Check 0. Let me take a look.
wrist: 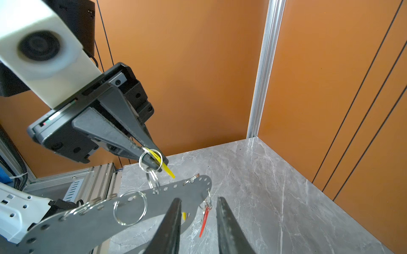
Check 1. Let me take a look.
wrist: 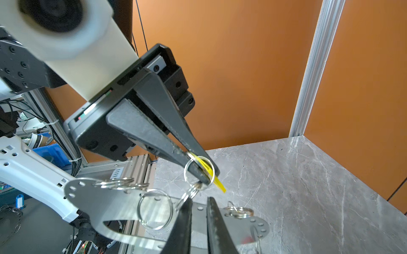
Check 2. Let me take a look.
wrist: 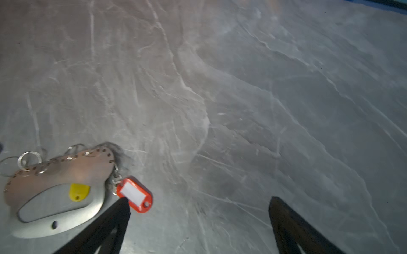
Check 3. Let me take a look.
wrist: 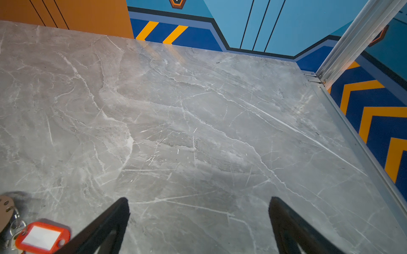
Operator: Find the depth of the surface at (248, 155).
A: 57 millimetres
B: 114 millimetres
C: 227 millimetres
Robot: C
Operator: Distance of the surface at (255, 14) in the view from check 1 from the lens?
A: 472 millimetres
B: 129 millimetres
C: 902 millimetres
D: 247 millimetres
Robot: A
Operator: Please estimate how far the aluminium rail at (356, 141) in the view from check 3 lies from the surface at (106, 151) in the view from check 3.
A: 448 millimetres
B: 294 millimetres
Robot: A
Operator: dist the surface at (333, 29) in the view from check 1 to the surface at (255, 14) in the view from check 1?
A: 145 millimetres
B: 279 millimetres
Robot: B
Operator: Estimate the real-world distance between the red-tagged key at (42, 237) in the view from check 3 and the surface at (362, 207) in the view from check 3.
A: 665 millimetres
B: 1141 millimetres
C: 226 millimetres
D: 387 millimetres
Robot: D
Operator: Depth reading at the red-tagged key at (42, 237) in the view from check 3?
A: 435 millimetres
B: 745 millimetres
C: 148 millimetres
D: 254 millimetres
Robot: C
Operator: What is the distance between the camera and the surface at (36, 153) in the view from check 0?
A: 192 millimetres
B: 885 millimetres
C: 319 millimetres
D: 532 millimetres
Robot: D
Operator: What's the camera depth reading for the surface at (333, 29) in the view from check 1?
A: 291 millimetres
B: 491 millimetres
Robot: B
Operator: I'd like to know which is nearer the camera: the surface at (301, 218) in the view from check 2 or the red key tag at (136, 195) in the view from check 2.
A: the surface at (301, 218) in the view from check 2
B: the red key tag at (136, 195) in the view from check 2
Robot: A
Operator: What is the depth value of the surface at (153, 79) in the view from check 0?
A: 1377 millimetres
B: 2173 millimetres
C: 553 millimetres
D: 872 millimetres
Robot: C
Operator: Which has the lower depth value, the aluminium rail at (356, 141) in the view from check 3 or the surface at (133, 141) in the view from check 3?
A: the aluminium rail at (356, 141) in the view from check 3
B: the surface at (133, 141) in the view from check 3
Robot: B
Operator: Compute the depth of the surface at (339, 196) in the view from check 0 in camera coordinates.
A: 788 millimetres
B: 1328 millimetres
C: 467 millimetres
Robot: C
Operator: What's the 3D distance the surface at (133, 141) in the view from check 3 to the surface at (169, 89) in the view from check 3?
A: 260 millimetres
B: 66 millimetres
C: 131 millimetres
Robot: C
